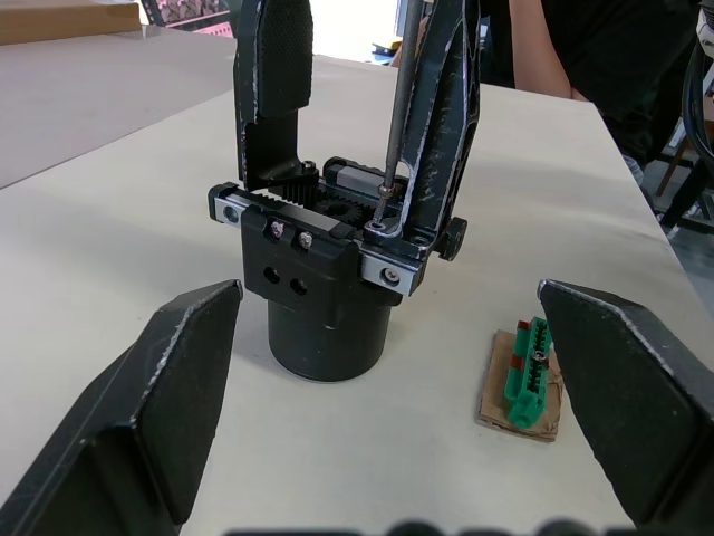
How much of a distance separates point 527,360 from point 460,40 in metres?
0.114

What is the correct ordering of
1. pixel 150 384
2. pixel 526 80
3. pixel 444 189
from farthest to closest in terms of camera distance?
pixel 526 80 → pixel 444 189 → pixel 150 384

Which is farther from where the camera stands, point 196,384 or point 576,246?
point 576,246

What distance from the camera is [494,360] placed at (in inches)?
6.95

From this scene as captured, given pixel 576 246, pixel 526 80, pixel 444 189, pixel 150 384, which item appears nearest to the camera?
pixel 150 384

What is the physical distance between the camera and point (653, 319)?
7.3cm

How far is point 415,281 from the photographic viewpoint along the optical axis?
0.404ft

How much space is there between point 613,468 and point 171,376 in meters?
0.074

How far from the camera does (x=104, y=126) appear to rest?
0.343 m

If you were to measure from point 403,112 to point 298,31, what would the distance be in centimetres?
4.4

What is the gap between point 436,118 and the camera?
106 mm

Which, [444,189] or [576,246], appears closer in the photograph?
[444,189]

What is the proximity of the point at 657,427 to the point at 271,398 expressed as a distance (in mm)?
120

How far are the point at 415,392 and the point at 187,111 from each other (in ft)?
1.098

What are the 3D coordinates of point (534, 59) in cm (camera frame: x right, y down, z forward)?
(31.9, -36.5, 78.3)

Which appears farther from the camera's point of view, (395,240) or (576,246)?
(576,246)

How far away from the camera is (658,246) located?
0.270 metres

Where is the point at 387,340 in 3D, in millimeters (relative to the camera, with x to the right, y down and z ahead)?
(13, 31, 183)

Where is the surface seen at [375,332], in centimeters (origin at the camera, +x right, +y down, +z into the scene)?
(0.7, 2.4, 15.7)

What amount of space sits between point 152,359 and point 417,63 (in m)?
0.085

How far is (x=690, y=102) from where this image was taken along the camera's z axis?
24.3 centimetres

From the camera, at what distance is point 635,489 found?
6.9cm

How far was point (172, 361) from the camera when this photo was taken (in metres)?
0.066
